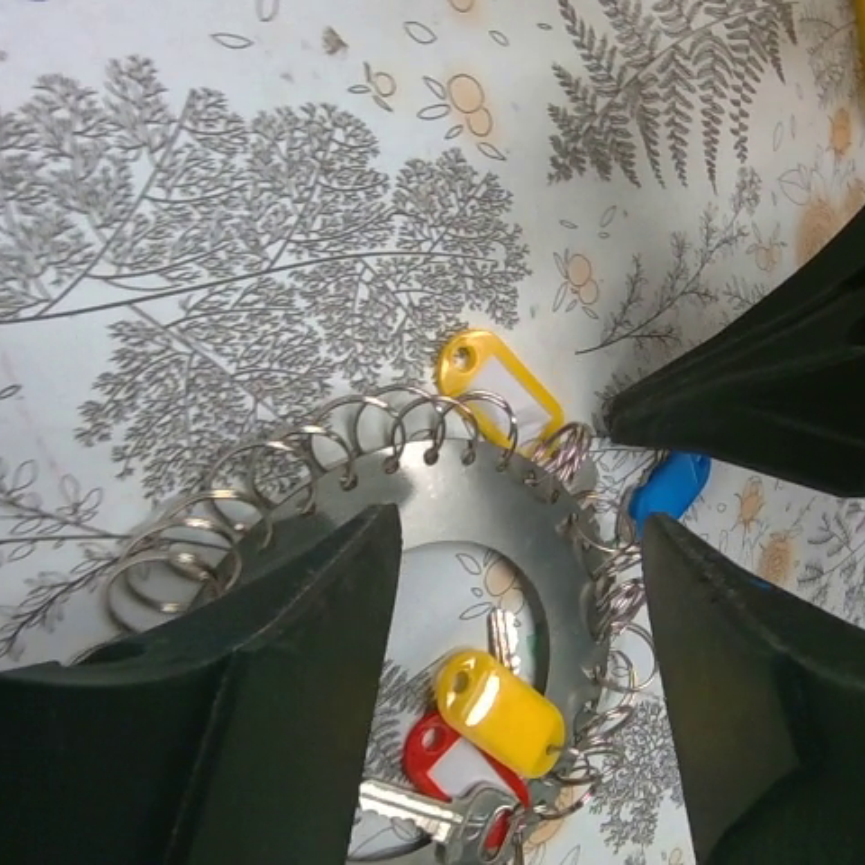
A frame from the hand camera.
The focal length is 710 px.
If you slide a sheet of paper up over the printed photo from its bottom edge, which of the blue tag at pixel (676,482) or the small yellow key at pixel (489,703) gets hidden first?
The small yellow key

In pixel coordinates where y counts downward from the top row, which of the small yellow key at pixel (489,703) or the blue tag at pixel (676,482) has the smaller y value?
The blue tag

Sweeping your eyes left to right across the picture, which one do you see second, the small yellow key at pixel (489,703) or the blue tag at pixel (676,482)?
The blue tag

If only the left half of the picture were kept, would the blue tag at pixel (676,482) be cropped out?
Yes

